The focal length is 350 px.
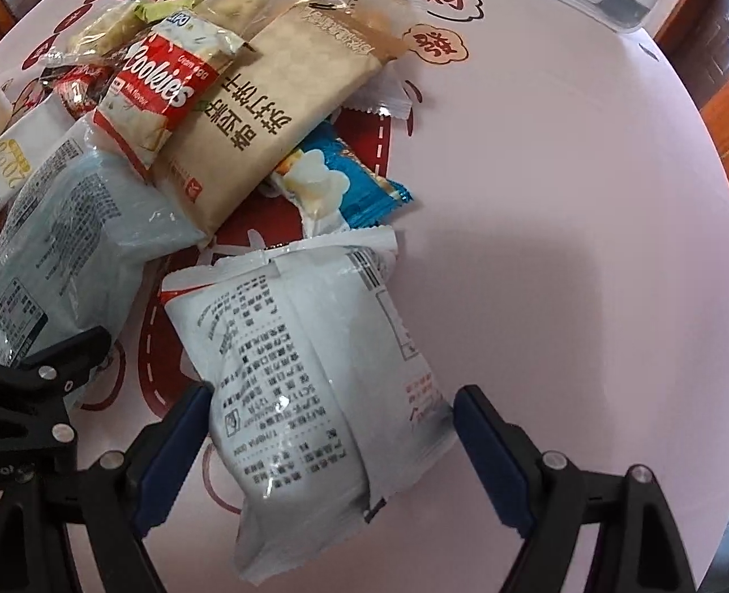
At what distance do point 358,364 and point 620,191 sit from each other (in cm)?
20.5

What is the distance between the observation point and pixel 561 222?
158mm

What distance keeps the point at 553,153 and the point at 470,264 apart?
100 millimetres

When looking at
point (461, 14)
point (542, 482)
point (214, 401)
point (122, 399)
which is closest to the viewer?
point (542, 482)

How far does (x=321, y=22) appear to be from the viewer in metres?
0.128

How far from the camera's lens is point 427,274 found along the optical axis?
0.142 meters

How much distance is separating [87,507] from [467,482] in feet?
0.426

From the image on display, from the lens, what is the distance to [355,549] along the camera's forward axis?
0.364 feet

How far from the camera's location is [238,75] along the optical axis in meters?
0.128

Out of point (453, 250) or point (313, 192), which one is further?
point (453, 250)

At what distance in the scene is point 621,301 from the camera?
0.495 feet

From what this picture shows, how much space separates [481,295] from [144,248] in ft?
0.471

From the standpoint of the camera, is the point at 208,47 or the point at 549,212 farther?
the point at 549,212

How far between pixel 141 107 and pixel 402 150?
0.432 ft

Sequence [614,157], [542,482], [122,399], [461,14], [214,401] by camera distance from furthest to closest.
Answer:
[461,14]
[614,157]
[122,399]
[214,401]
[542,482]

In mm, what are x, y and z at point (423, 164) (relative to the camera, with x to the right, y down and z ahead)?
(29, -63, 157)

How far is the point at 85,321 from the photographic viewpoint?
10.8cm

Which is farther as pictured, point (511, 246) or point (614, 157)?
point (614, 157)

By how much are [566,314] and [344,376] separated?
0.117 metres

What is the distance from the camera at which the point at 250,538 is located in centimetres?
7.8

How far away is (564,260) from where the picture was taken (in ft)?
0.499

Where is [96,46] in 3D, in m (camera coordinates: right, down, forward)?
(-0.178, -0.174, 0.135)

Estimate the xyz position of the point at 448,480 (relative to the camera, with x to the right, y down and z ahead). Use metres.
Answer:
(0.035, 0.073, 0.122)
